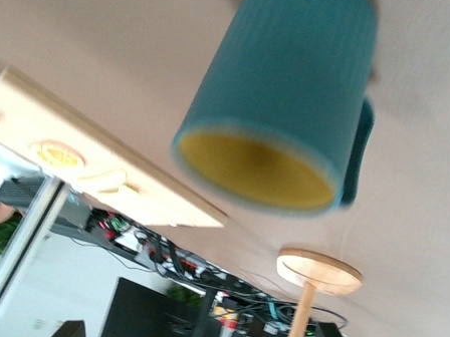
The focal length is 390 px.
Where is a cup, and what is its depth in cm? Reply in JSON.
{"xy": [287, 93], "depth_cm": 15.8}
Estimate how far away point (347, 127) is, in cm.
16.9
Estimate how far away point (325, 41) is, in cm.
17.0
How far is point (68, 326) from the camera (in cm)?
14.3
